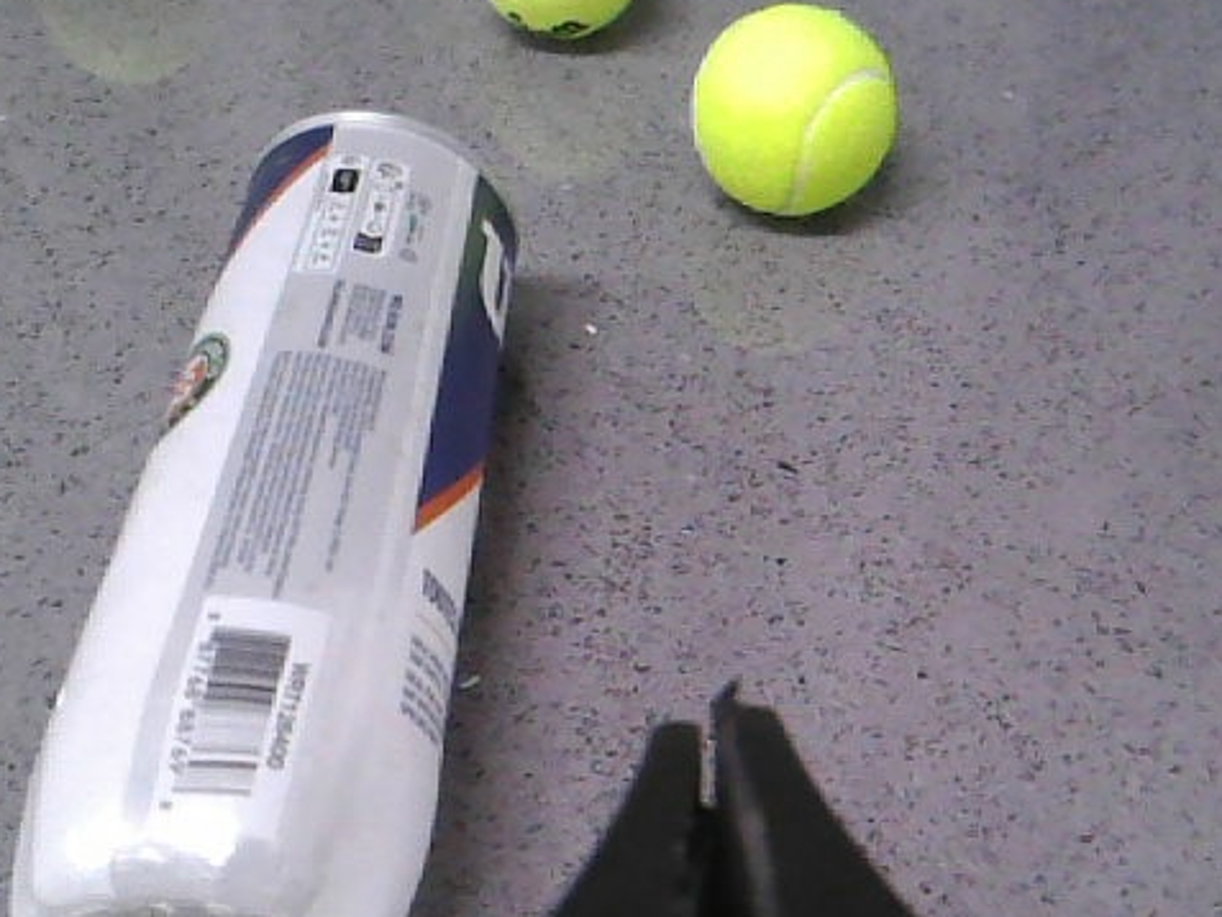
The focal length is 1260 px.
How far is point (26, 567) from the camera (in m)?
0.325
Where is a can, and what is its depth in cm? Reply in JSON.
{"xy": [226, 828], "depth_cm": 21.5}
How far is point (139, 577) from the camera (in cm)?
24.4
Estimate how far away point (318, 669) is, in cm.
23.6
